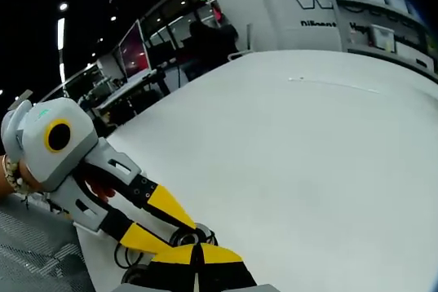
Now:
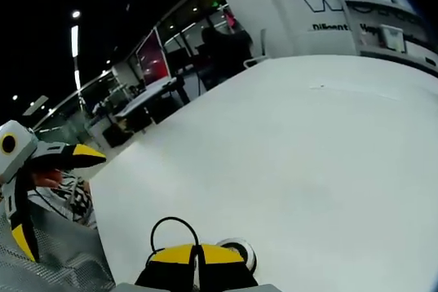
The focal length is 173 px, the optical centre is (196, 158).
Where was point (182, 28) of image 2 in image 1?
[169, 22]
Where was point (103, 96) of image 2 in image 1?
[88, 89]
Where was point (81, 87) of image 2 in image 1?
[66, 80]
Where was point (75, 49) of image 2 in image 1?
[61, 41]
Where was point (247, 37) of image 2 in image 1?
[233, 32]
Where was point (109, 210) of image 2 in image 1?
hidden
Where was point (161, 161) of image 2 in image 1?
[136, 151]
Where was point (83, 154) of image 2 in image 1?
moved
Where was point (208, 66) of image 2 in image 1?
[192, 59]
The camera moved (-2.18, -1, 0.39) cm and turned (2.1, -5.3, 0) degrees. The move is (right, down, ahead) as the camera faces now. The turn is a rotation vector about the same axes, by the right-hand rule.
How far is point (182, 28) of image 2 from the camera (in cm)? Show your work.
Match in image 1: (169, 22)
Lens distortion: too large to triangulate
Depth by eye ≈ 302.7 cm
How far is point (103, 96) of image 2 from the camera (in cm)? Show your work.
Match in image 1: (88, 89)
Lens distortion: too large to triangulate
Depth by eye ≈ 321.9 cm
